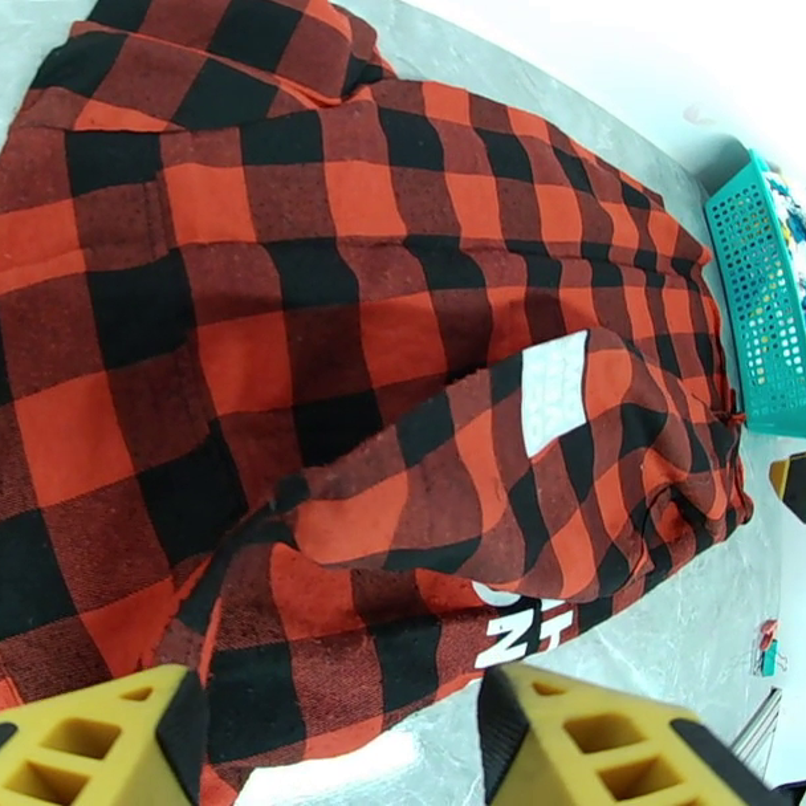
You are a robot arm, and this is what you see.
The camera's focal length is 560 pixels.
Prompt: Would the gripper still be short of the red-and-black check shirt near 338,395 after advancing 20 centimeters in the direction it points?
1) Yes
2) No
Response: 2) No

